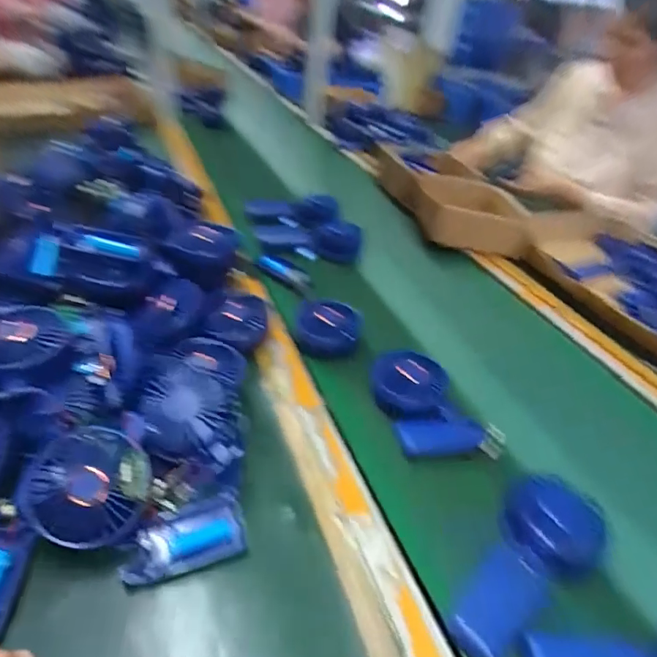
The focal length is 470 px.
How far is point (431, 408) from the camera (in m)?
0.493
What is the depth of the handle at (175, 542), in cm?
37.6
